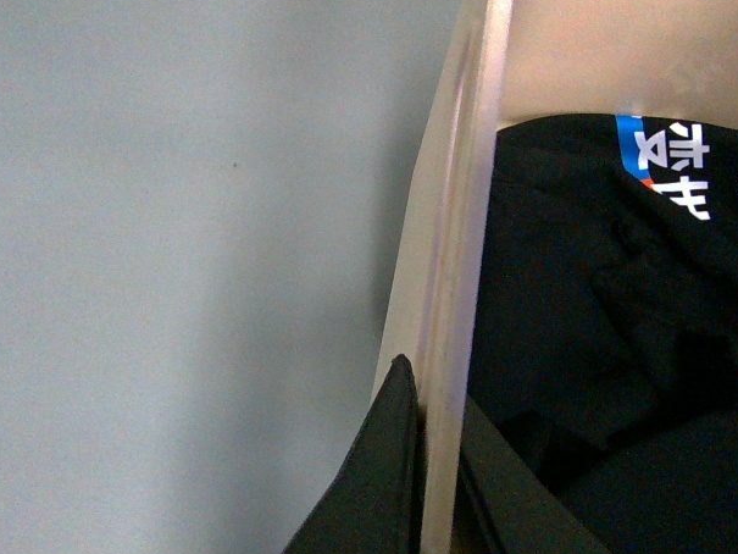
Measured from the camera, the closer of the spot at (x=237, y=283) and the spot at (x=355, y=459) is the spot at (x=355, y=459).
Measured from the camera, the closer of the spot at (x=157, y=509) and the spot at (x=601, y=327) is the spot at (x=601, y=327).
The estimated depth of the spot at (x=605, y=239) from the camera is 0.258 meters.
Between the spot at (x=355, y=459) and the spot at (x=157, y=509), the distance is 0.341 meters.
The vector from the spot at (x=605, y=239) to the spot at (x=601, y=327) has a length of 0.048 meters.
